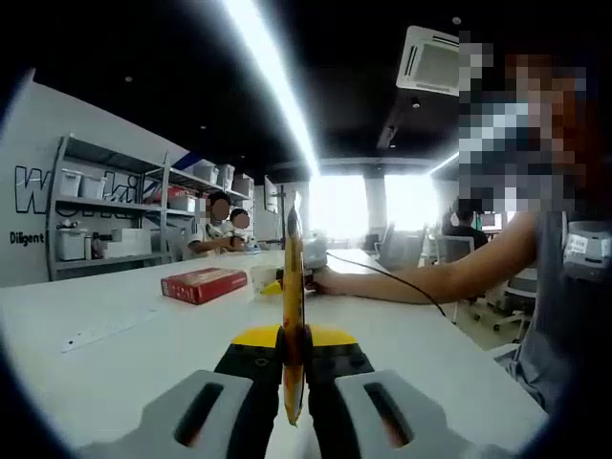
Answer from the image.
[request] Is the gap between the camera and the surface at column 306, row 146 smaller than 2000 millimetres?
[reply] No
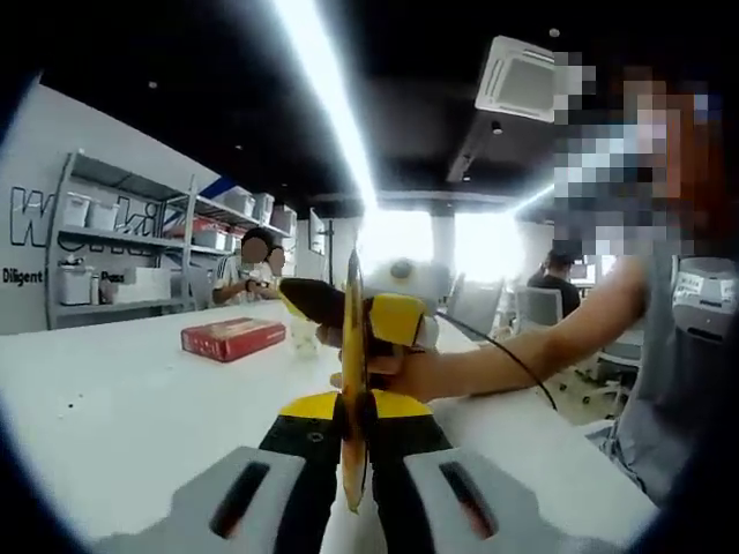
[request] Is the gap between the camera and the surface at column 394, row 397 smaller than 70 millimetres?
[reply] No
